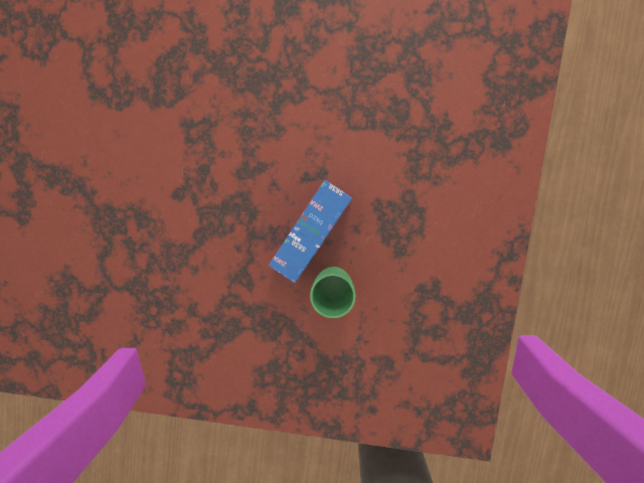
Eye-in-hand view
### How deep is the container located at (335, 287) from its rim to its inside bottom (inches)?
2.0 inches

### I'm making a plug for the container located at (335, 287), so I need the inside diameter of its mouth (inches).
1.4 inches

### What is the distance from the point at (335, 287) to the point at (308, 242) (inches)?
2.6 inches

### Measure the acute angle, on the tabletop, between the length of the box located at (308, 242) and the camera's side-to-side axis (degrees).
56°

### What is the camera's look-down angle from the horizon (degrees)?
84°

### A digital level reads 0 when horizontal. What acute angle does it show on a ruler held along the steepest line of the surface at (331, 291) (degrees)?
1°

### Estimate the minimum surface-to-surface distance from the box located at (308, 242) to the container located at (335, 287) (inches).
0.5 inches

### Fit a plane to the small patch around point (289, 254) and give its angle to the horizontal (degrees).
0°

